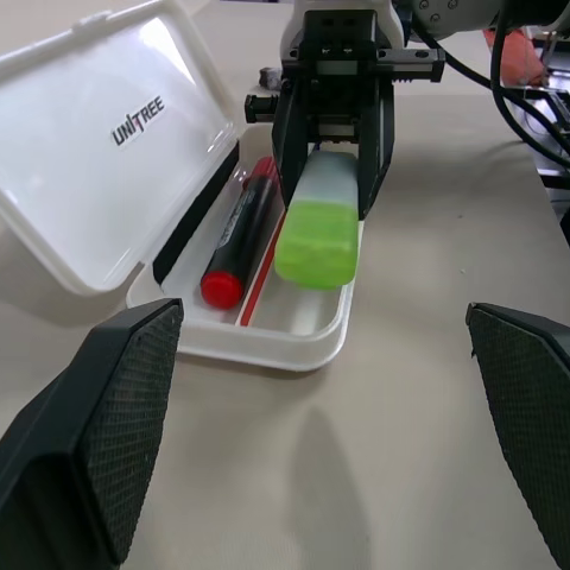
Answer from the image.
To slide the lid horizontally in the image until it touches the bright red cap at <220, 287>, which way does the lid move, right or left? right
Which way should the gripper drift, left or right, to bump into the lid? left
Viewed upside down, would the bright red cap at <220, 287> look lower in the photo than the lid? no
